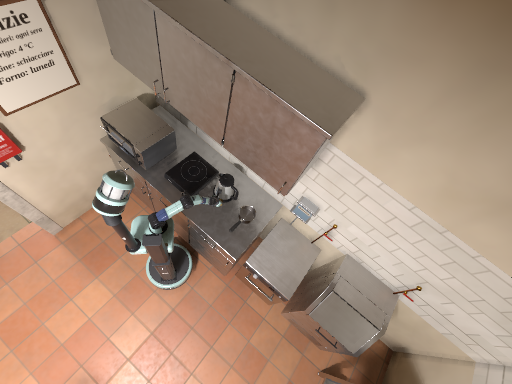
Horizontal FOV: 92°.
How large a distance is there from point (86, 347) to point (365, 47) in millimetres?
2904

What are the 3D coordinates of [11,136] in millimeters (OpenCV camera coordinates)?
(-1539, -349, 1557)

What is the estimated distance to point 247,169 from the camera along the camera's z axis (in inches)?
84.05

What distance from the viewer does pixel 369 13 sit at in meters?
0.921

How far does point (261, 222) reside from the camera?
2.019m

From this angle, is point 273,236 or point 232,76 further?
point 273,236

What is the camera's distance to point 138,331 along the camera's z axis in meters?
2.238

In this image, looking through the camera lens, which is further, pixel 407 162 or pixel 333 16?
pixel 407 162

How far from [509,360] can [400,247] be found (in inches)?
41.85

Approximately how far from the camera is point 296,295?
2420 millimetres

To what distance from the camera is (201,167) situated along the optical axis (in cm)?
206.1

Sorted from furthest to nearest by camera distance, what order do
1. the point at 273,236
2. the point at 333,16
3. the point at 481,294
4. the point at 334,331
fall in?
the point at 273,236
the point at 334,331
the point at 481,294
the point at 333,16

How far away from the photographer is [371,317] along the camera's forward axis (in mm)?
1804

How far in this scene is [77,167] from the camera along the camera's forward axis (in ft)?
7.011

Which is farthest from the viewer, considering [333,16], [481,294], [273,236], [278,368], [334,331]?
[278,368]

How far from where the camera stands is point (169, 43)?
4.035ft

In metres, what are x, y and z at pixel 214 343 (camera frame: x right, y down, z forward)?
(-0.390, 1.423, 2.322)

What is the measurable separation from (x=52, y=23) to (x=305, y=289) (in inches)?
101.96

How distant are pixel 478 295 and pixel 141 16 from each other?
2.398 metres

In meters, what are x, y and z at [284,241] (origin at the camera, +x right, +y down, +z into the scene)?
(0.251, 0.436, 2.180)

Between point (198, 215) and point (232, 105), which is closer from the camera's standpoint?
point (232, 105)

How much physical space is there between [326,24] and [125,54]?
1240 mm

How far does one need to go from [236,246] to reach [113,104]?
1.516m
